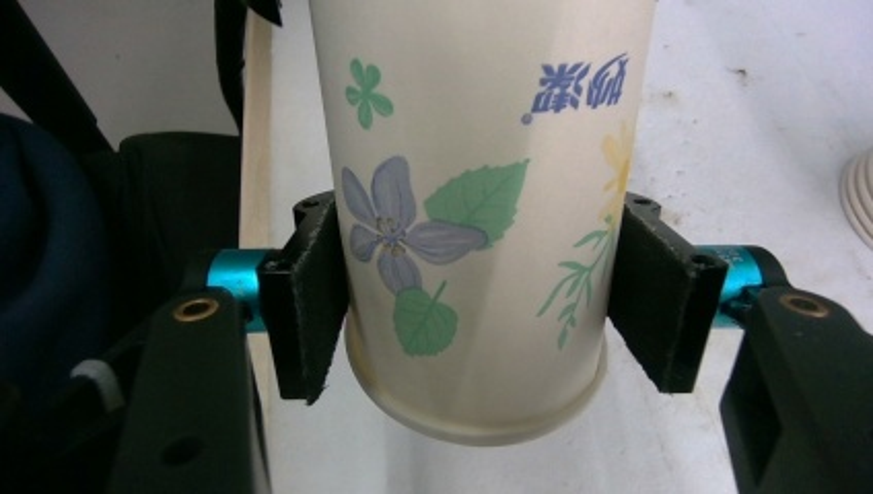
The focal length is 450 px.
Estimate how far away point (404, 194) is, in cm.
7.5
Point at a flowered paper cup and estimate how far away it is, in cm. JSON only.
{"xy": [478, 173], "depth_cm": 7.0}
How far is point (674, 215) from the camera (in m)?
0.21
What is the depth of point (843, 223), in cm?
21.1
